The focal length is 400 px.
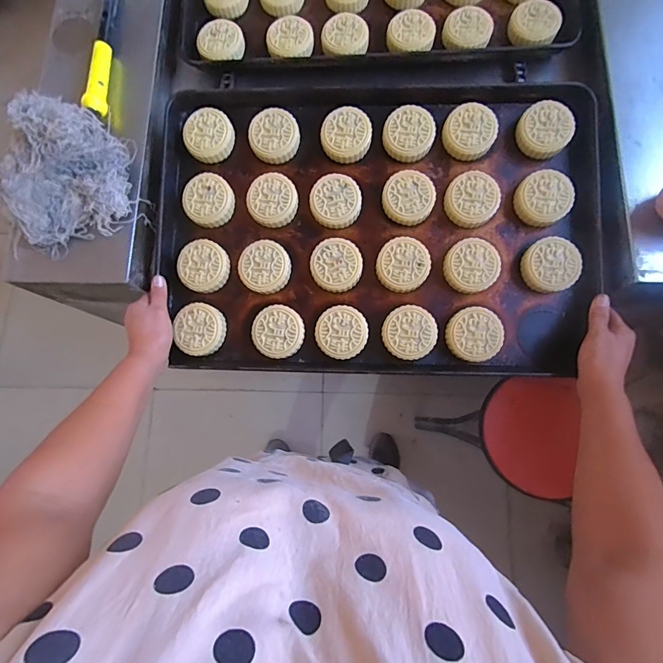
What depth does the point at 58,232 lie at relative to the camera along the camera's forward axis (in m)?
0.53

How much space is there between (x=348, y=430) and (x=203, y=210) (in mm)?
950

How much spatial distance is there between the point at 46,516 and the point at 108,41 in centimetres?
66.8

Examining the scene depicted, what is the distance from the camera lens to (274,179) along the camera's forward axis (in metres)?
0.55

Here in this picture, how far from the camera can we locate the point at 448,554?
0.26 m

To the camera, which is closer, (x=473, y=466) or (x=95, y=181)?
(x=95, y=181)

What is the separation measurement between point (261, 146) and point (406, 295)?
29.5cm

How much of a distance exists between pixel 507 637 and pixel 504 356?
14.78 inches

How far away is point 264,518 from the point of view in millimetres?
272

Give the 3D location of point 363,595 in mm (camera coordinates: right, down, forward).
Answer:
(19, 153, 229)

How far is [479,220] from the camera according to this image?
53.6cm

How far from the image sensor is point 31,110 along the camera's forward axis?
0.49m

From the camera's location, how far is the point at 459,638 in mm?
207

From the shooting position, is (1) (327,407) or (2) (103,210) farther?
(1) (327,407)

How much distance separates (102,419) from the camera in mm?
399

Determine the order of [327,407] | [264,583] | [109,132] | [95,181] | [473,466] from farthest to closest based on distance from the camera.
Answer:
[327,407]
[473,466]
[109,132]
[95,181]
[264,583]

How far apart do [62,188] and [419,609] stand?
608 mm

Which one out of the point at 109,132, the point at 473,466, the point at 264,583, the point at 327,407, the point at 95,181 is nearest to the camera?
the point at 264,583

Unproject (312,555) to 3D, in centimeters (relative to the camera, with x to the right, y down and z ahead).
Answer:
(-1.3, 14.8, 26.1)

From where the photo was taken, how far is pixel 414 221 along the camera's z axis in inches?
21.60

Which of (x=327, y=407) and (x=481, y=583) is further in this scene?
(x=327, y=407)

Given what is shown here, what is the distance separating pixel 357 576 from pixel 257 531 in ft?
0.23

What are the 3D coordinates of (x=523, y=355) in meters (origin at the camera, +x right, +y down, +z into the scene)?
(0.259, 0.032, 0.535)
